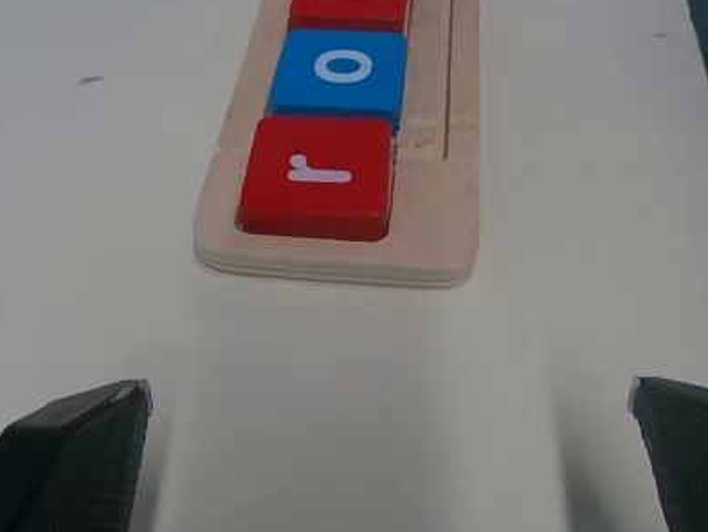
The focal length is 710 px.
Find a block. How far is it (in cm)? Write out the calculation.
Location: (317, 181)
Opposite edges: (246, 174), (390, 181)
Size in pixels = sqrt((390 - 246)^2 + (181 - 174)^2) = 144 px
Actual size ≈ 3.1 cm
Distance = focal length * actual size / size in pixels = 710 * 3.1 / 144 = 15.3 cm
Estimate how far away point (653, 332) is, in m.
0.14
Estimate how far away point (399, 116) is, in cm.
16.5
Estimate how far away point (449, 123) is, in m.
0.17
